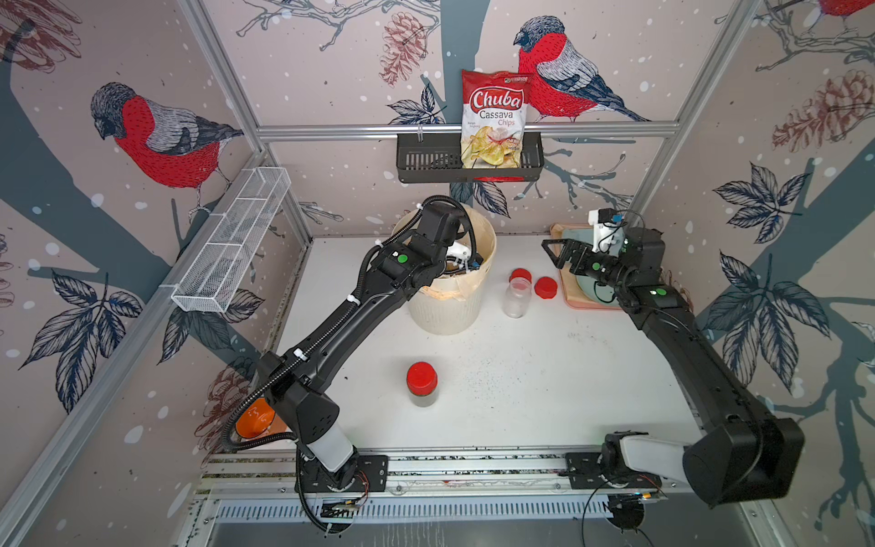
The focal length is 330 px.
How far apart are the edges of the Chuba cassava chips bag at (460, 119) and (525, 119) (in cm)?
17.1
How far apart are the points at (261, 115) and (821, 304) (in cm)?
136.0
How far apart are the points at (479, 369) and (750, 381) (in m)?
0.63
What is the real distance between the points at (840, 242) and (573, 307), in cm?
56.5
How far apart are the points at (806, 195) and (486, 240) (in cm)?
63.8
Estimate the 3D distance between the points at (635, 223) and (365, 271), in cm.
109.0
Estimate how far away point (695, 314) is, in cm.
93.0
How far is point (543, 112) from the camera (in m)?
0.96
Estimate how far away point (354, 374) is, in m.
0.92
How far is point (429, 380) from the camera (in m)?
0.76
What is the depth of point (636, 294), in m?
0.57
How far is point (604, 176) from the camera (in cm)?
111.2
